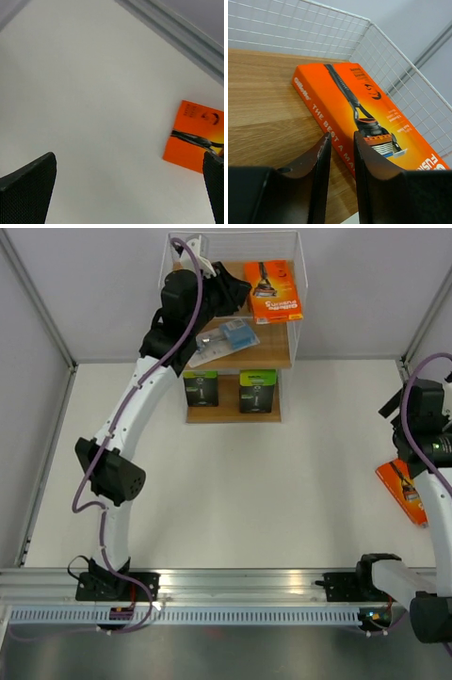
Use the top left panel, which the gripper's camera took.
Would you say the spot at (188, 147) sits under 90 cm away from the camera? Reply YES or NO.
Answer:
YES
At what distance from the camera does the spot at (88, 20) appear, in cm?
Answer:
About 51.1 cm
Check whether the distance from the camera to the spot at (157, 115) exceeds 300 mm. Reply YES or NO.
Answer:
YES
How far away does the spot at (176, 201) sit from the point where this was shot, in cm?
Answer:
About 38.6 cm
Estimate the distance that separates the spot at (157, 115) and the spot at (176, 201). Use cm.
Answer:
About 14.1 cm
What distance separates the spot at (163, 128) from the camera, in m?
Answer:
About 0.419 m
